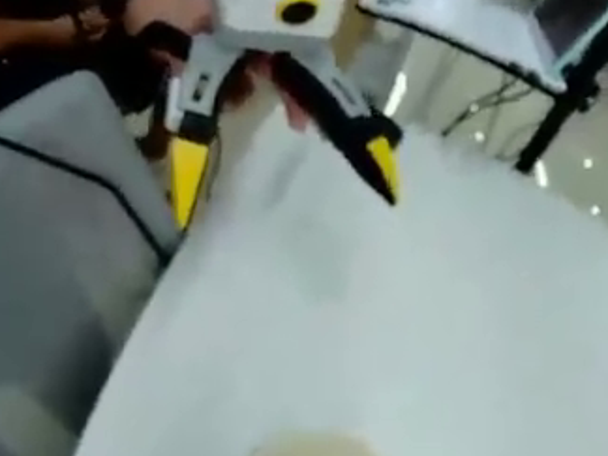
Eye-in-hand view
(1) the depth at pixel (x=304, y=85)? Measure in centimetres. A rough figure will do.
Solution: ~28 centimetres.
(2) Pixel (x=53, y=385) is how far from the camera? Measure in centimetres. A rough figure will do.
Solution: ~23 centimetres.
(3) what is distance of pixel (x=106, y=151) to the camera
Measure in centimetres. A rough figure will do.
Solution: ~26 centimetres.
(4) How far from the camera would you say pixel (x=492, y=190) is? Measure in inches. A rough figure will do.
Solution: ~18 inches.
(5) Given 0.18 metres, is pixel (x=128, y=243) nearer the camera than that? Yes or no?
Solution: No.
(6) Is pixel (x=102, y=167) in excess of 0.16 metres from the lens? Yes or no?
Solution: Yes.
